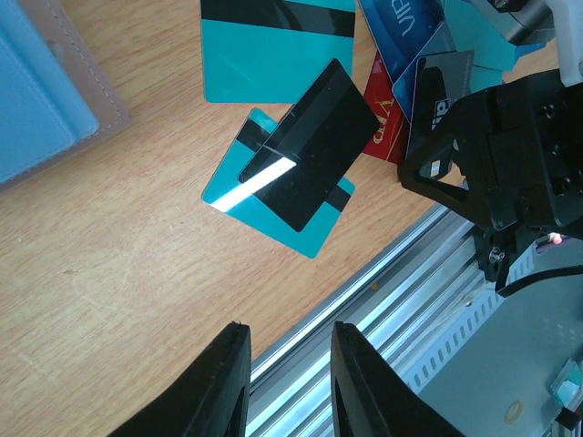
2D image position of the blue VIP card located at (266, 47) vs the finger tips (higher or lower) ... higher
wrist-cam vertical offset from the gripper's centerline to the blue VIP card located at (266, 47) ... up by 0.07 m
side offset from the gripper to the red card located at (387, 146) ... right by 0.06 m
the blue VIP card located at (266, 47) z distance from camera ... 0.17 m
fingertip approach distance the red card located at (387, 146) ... 0.15 m
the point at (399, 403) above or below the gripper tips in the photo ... below
